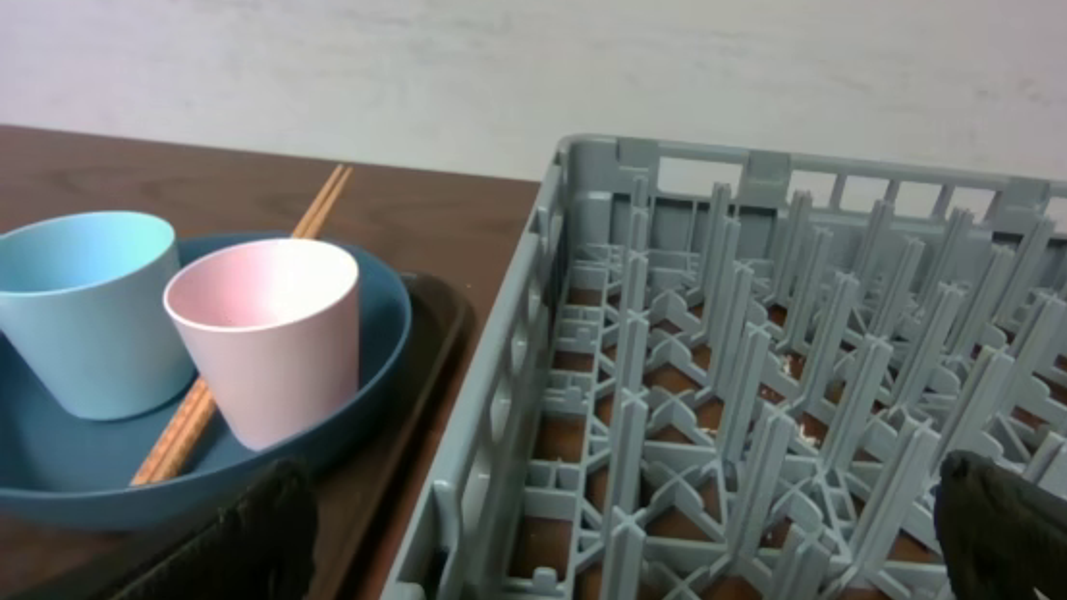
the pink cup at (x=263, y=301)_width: 7.2 centimetres
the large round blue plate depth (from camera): 28.6 centimetres
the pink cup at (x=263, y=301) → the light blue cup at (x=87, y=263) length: 8.9 centimetres
